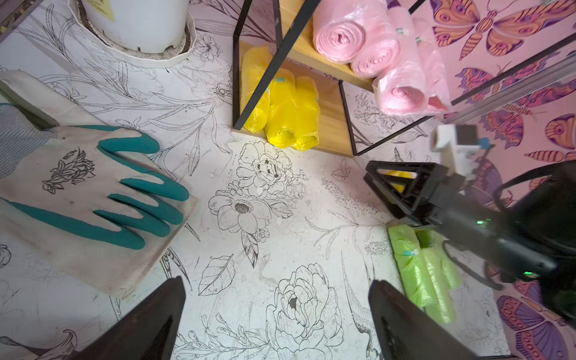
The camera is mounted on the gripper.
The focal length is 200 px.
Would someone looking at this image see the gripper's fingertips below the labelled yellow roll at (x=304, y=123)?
yes
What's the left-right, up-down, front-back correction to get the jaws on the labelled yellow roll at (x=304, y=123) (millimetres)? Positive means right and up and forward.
46, 6, 295
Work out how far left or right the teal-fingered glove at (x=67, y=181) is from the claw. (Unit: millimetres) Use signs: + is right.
-218
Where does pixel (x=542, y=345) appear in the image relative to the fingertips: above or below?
below
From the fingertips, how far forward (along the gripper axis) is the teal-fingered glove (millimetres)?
121
